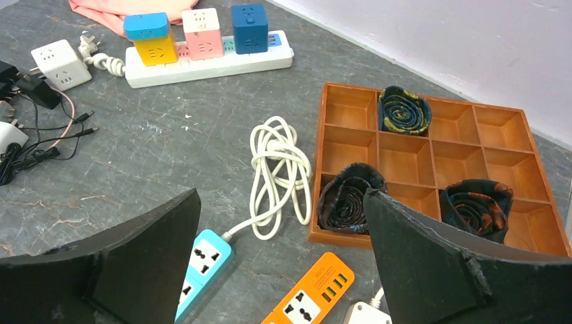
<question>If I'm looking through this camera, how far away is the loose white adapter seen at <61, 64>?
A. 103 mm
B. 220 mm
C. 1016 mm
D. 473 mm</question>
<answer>D. 473 mm</answer>
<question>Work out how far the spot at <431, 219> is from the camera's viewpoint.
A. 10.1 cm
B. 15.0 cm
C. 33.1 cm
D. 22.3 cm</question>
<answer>A. 10.1 cm</answer>
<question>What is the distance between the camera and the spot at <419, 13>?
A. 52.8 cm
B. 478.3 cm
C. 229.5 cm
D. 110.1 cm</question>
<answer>A. 52.8 cm</answer>
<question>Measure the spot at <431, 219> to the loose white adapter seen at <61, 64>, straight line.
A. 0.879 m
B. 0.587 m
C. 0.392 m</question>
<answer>B. 0.587 m</answer>
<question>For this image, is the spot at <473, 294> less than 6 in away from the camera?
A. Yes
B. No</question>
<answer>A. Yes</answer>
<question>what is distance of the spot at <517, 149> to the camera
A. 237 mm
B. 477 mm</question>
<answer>B. 477 mm</answer>
